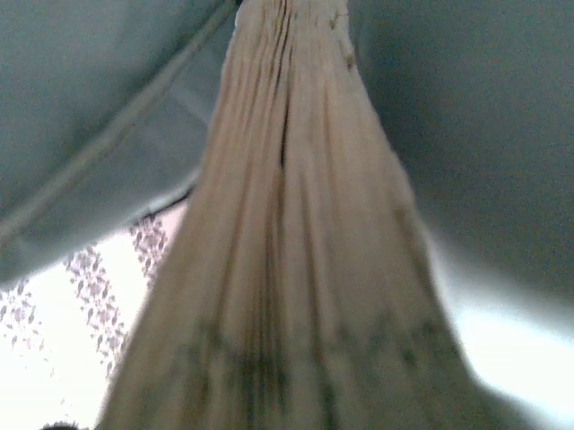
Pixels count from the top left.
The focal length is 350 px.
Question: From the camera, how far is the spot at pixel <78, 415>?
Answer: 0.678 meters

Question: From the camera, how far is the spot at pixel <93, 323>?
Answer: 0.698 meters

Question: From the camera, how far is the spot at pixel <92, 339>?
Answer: 0.695 meters

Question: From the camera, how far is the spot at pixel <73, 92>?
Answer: 0.191 meters

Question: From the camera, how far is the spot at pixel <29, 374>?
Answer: 0.654 meters

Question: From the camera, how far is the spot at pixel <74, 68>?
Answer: 0.192 meters

